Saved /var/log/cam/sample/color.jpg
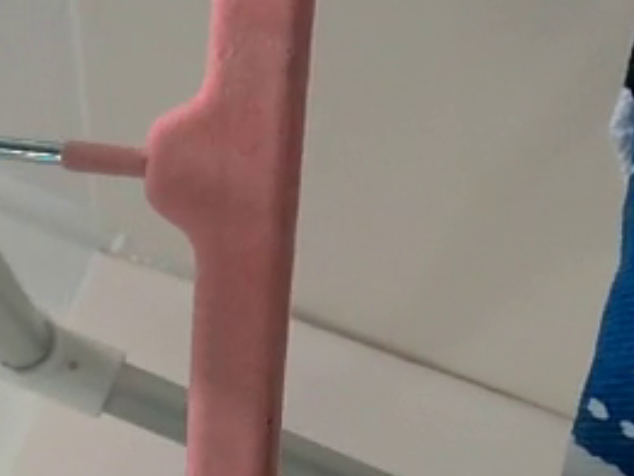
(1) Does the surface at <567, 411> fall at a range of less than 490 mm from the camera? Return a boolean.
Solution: False
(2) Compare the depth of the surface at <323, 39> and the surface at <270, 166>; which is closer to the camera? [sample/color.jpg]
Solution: The surface at <270, 166>
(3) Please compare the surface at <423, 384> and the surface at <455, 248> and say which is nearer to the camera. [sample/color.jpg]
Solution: The surface at <455, 248>
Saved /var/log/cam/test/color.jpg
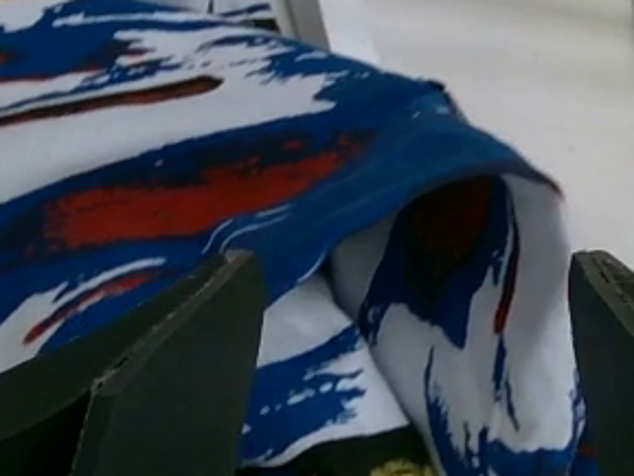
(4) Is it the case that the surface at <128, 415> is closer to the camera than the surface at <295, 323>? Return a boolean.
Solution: True
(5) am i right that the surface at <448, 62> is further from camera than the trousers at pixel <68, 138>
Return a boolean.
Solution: True
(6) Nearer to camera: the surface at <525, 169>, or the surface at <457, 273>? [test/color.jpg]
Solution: The surface at <525, 169>
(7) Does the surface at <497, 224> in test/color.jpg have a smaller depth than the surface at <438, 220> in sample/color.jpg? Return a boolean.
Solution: True
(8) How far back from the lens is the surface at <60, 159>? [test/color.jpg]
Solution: 299 mm
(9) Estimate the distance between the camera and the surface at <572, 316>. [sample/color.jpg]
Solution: 715 mm
